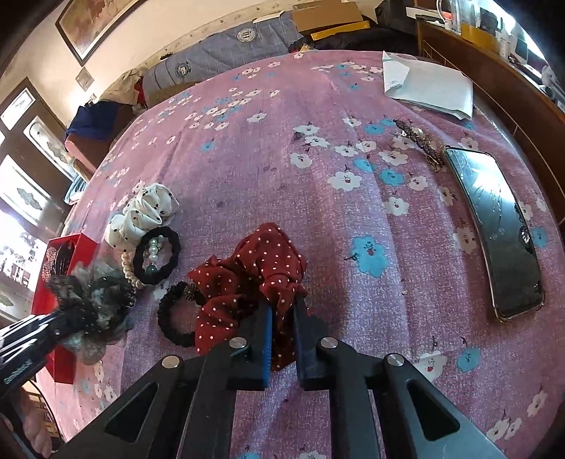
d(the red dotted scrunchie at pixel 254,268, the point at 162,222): 12.6 cm.
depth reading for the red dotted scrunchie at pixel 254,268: 12.9 cm.
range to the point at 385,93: 21.6 cm.
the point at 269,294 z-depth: 11.1 cm.
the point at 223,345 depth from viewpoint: 7.4 cm.
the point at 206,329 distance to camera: 11.8 cm.
